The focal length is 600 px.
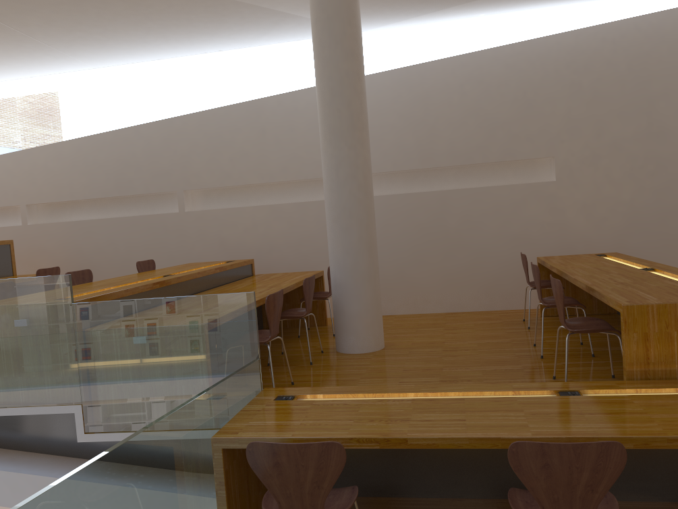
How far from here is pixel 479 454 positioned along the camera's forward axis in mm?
3126

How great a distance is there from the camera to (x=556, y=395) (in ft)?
9.55

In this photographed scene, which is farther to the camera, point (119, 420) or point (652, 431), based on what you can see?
point (119, 420)

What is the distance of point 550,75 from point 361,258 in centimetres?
316

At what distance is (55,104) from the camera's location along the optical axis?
7668 mm

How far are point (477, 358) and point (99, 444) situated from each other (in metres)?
2.74

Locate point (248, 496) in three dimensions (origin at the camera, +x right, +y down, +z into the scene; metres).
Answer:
(-0.44, 1.17, 2.88)

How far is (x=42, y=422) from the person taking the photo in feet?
12.5

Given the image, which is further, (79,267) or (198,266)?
(79,267)

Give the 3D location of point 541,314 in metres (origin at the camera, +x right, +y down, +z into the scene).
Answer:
(2.06, 0.61, 6.10)

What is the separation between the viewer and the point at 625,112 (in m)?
6.29

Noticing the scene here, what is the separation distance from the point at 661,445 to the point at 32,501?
2.18 metres

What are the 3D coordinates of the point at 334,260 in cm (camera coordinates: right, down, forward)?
(-3, 5, 509)

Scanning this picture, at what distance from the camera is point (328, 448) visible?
2.22 metres

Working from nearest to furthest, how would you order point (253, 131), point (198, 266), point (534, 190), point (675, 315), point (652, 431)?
point (652, 431)
point (675, 315)
point (198, 266)
point (534, 190)
point (253, 131)

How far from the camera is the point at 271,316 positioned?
3912 mm

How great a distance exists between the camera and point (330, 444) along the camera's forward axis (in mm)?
2217

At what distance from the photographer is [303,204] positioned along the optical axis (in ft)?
23.0

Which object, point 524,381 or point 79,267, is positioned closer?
point 524,381

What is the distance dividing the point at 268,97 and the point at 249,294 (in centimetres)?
422

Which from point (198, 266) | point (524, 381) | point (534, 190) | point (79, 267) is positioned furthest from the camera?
point (79, 267)

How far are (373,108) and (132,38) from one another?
276 centimetres

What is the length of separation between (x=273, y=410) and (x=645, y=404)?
1697 millimetres
